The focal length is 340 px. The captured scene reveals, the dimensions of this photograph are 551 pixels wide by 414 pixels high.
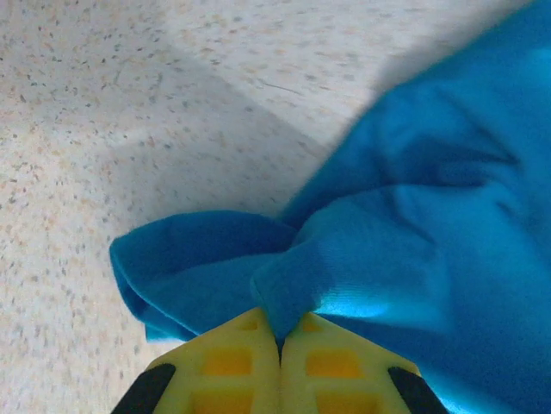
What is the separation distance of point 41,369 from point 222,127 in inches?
7.19

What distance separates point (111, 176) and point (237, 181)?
0.072 m

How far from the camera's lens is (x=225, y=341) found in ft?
0.237

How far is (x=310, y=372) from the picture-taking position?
0.232ft

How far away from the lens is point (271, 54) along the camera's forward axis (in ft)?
0.616

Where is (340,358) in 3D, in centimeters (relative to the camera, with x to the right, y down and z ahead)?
(1.4, 3.2, 7.0)

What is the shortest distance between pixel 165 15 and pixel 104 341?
192mm

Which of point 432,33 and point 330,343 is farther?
point 432,33

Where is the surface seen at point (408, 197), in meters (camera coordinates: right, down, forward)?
(0.074, -0.005, 0.186)

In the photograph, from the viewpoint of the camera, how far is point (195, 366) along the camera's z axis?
0.207ft

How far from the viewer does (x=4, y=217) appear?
191 millimetres

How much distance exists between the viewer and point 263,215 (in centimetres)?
19.7

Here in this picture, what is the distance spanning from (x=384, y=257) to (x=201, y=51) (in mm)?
148

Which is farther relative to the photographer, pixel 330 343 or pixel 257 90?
pixel 257 90

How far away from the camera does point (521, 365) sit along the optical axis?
0.603 ft

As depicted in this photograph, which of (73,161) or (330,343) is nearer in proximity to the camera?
(330,343)

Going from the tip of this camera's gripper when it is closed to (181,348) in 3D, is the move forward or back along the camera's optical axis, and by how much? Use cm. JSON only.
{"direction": "back", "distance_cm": 2.3}

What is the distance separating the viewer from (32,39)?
0.181 metres

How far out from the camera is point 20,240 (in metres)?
0.193

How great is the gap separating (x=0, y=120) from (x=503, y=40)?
0.284 metres

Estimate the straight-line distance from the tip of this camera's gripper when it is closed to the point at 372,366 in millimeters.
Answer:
35

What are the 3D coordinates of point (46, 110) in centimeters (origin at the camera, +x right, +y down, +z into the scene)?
(-12.9, -5.4, 18.6)

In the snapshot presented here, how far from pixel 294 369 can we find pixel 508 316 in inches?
7.18

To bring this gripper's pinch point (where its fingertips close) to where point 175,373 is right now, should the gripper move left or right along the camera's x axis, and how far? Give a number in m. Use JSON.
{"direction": "left", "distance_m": 0.020}

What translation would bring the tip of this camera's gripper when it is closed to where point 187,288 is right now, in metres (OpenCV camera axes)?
(-0.042, 0.004, 0.063)
